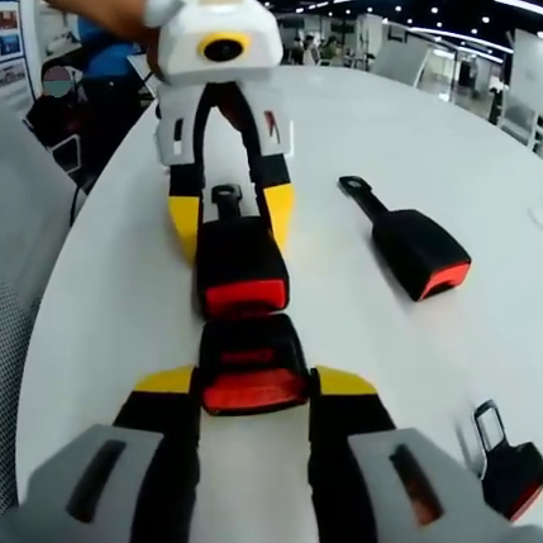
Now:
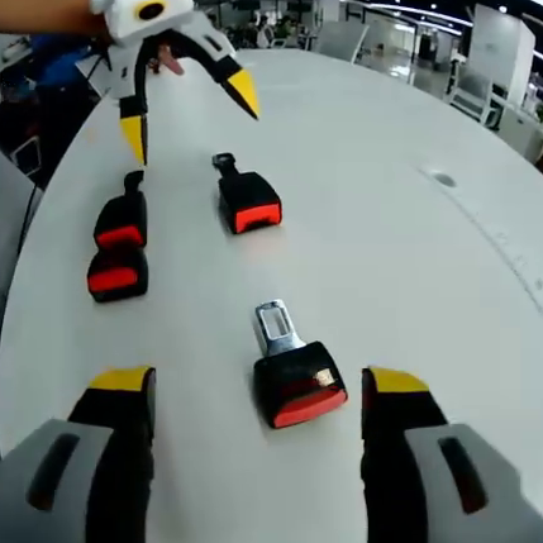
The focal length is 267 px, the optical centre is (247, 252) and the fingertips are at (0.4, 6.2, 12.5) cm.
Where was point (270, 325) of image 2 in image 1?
[490, 433]
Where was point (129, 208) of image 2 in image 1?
[243, 238]
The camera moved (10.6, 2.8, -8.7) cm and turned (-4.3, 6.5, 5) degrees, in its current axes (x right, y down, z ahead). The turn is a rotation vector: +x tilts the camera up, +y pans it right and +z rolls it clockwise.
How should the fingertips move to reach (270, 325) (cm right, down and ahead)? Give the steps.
Same point in image 1: (490, 433)
Lens distortion: too large to triangulate
Depth ≈ 18.3 cm
Right of the camera ≈ 1.6 cm
Down from the camera ≈ 5.2 cm
Offset = (right, down, depth) - fingertips = (1.6, 5.2, 18.3) - (0.4, 6.2, 12.5) = (1.2, -1.0, 5.8) cm
Would closing now pinch that exact spot? no
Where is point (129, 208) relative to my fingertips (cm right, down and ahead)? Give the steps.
Same point in image 1: (243, 238)
Lens distortion: too large to triangulate
Depth ≈ 24.7 cm
Right of the camera ≈ -11.8 cm
Down from the camera ≈ -4.4 cm
Offset = (right, down, depth) - fingertips = (-11.8, -4.4, 24.7) - (0.4, 6.2, 12.5) = (-12.2, -10.6, 12.2) cm
Would closing now pinch that exact spot? no
